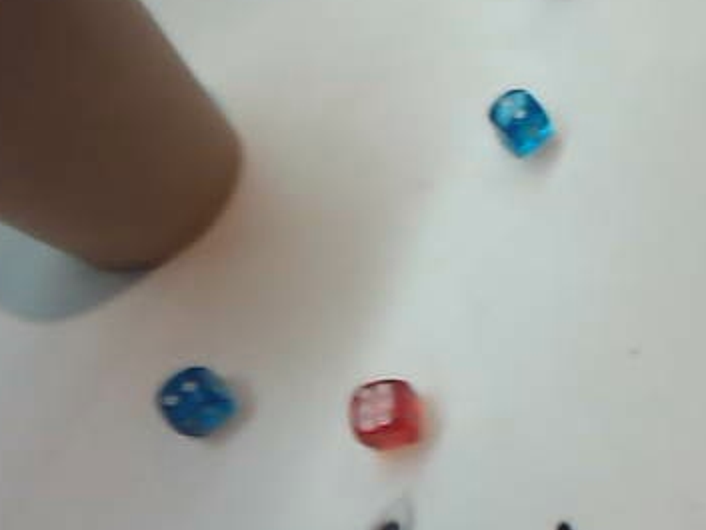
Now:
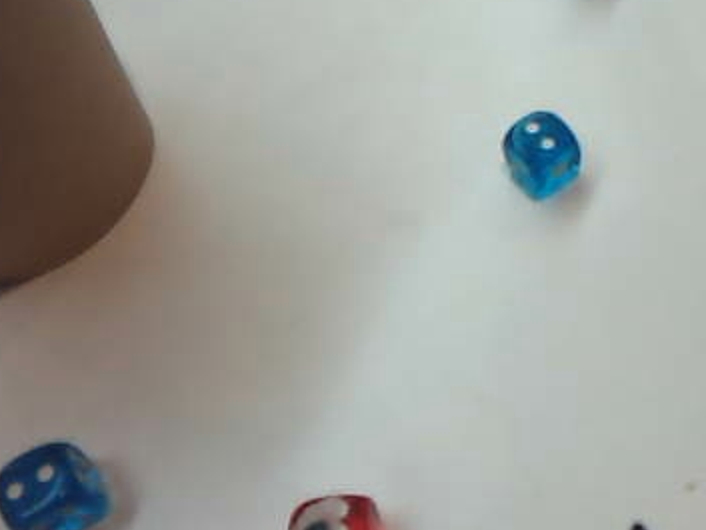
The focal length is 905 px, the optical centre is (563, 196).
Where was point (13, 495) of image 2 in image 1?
[170, 402]
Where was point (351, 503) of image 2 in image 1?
[393, 385]
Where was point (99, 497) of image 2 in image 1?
[228, 401]
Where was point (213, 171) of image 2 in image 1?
[282, 165]
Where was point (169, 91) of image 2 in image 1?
[245, 108]
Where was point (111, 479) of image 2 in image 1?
[235, 389]
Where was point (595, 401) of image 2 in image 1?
[564, 301]
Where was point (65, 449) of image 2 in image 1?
[201, 371]
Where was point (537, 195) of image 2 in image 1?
[518, 154]
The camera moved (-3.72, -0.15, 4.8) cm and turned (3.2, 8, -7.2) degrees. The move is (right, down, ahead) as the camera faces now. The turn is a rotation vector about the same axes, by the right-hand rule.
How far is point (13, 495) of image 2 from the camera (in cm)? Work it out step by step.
Match in image 1: (170, 402)
Lens distortion: small
Without the rotation = (170, 402) rotated by (-3.2, -8, 7.2) degrees = (-27, 410)
Shift in y = 410 - 495 = -85 px
Pixels from centre = 410 - 196 = 214 px
Depth = (focal length * move down - pixels from centre * move ahead) / shift = (905 * (-0.15) - 214 * 4.8) / (-85) = (-135.75 - 1027.2) / (-85) = -1162.95 / (-85) = 13.7 cm
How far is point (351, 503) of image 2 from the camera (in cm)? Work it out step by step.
Match in image 1: (393, 385)
Lens distortion: small
Without the rotation = (393, 385) rotated by (-3.2, -8, 7.2) degrees = (228, 415)
Shift in x = 228 - 351 = -123 px
Pixels from centre = 228 - 563 = -335 px
Depth = (focal length * move right - pixels from centre * move ahead) / shift = (905 * (-3.72) - (-335) * 4.8) / (-123) = (-3366.6 - (-1608)) / (-123) = -1758.6 / (-123) = 14.3 cm
